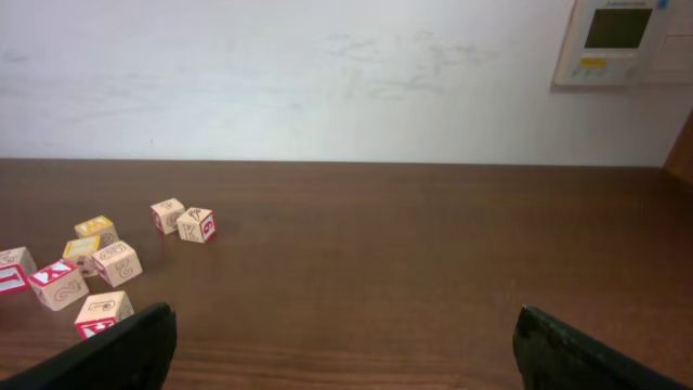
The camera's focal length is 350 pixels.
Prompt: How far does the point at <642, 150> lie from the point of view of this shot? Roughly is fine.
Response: 59 centimetres

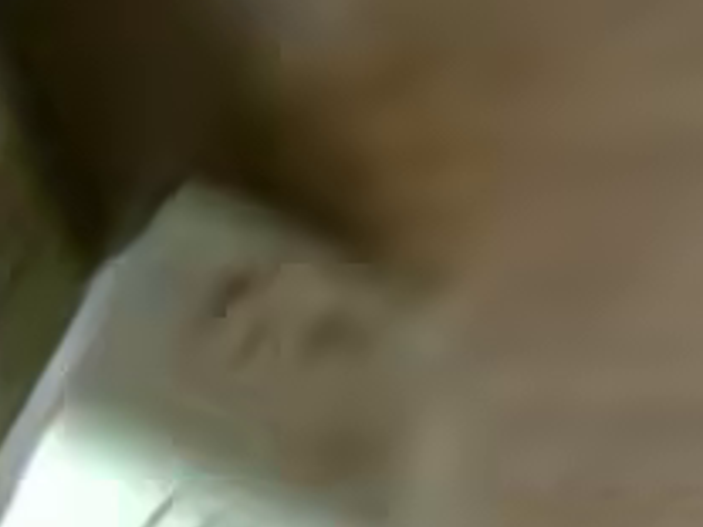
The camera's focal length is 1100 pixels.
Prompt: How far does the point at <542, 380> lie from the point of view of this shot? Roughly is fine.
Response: 12 centimetres

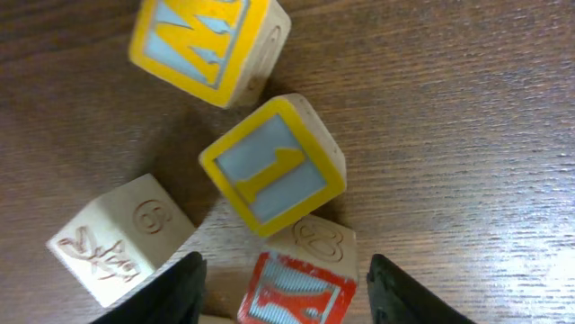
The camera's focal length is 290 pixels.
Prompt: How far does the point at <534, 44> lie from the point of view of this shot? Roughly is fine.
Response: 9 centimetres

